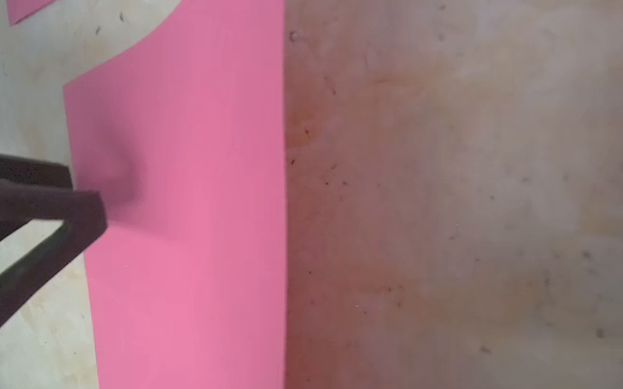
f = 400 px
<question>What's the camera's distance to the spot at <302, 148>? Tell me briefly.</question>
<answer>126mm or so.</answer>
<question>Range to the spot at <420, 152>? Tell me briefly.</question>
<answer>108mm or so.</answer>
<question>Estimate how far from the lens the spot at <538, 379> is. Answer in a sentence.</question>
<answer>It's 97mm away.</answer>
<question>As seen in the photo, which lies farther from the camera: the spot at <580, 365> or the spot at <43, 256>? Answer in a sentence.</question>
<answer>The spot at <43, 256> is the more distant one.</answer>
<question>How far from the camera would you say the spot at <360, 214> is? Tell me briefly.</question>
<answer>Estimated at 117mm.</answer>
